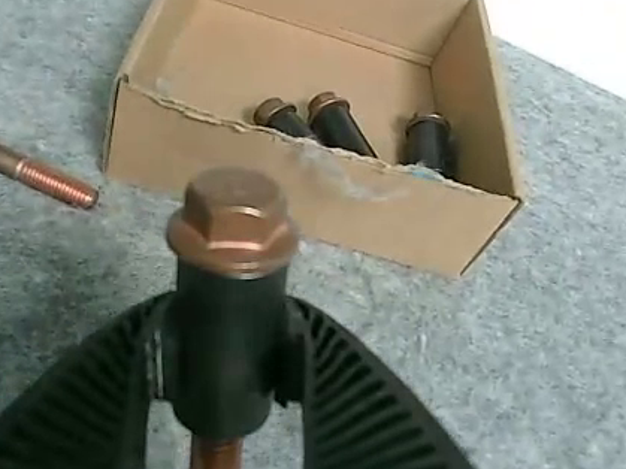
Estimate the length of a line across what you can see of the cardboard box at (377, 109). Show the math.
Real size ≈ 15.0 cm
Edges: (135, 35), (514, 151)
Size in pixels = √((514 - 135)² + (151 - 35)²) = 396 px
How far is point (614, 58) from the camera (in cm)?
41.6
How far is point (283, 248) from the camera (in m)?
0.106
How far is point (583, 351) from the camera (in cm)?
26.6
